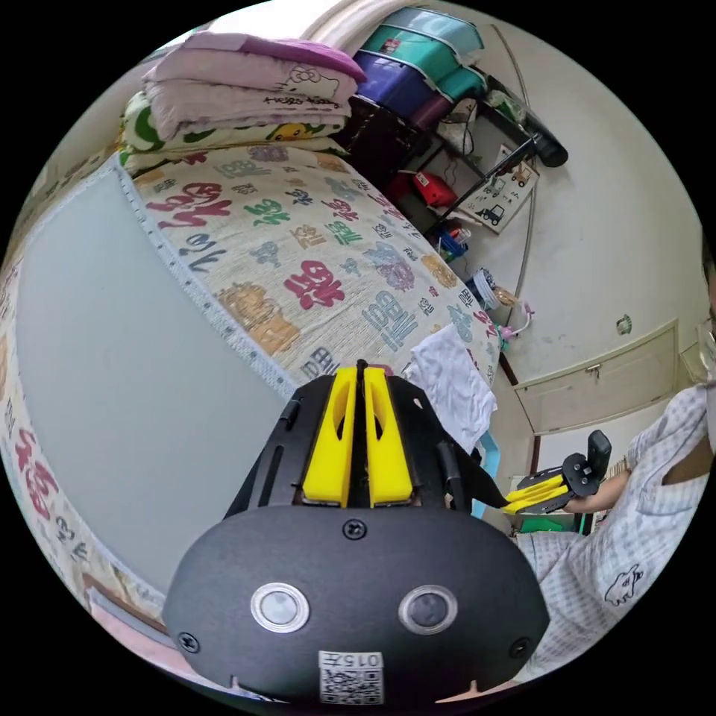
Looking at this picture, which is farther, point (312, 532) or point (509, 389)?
point (509, 389)

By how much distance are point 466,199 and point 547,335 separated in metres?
2.071

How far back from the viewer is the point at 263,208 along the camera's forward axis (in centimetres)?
58.8

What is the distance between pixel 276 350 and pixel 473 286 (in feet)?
7.402

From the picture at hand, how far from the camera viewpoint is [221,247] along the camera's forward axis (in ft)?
1.556

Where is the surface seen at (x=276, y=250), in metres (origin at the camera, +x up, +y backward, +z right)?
(0.362, -0.572, -0.263)

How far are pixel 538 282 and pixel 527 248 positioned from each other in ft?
1.442

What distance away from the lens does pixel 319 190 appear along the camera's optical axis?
77.9 cm

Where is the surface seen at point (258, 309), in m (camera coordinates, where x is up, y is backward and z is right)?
(0.144, -0.499, -0.265)

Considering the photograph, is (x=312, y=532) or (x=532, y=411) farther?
(x=532, y=411)

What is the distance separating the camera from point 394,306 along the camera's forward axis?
782 mm

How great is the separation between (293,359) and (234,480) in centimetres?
32.2

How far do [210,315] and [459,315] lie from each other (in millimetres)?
1121

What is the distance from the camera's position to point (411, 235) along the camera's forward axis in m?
1.074

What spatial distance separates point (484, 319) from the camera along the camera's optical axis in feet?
3.970

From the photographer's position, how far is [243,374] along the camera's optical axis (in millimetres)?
430

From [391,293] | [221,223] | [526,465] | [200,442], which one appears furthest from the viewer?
[526,465]

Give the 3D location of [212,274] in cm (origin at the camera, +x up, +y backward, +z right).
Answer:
(24.4, -44.7, -39.5)

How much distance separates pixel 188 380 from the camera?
0.358 meters

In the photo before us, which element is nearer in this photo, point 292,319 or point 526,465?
point 292,319

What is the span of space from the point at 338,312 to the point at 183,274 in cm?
47.0

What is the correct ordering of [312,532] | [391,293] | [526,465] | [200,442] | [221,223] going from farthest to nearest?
[526,465] > [391,293] > [221,223] > [200,442] > [312,532]

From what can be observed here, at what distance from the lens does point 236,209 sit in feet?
1.735
